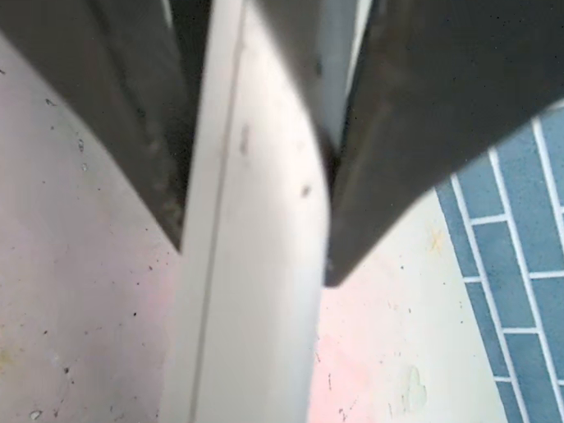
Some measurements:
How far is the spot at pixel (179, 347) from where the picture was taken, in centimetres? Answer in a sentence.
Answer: It's roughly 6.3 centimeters from the lens.
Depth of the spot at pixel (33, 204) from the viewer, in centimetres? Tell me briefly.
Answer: About 22.1 centimeters from the camera.
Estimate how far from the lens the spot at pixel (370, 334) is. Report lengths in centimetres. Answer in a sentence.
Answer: I'd say 42.2 centimeters.
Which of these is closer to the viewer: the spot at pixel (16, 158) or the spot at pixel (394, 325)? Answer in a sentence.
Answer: It's the spot at pixel (16, 158).
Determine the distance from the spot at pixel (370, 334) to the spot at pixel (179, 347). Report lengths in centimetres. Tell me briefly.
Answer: 37.4 centimeters or so.
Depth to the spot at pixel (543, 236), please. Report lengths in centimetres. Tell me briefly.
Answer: Roughly 55.6 centimeters.
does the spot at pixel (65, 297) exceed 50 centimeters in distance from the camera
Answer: no
